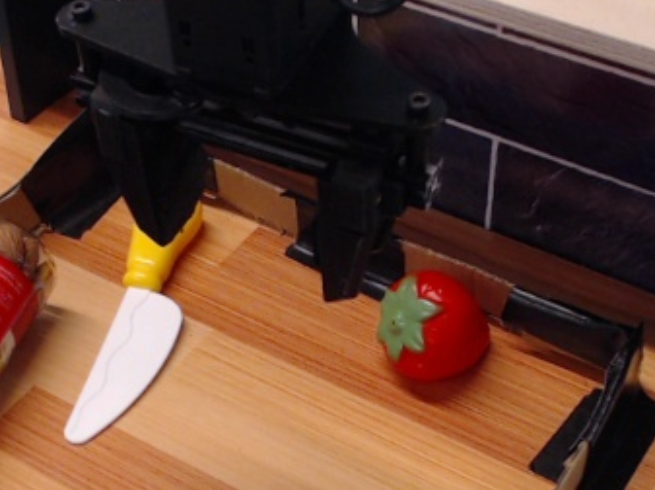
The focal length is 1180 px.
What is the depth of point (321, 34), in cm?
29.0
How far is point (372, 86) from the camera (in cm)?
28.1
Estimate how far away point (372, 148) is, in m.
0.284
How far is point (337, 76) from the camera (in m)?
0.283
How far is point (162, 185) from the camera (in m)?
0.326
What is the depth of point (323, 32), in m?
0.291
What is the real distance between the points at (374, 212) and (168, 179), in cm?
7.0
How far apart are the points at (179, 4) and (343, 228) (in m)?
0.067
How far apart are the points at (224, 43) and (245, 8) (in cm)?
1.3
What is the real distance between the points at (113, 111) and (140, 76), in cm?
1.2
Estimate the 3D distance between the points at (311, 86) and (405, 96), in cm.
2.2
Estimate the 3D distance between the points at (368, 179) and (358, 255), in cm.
2.6
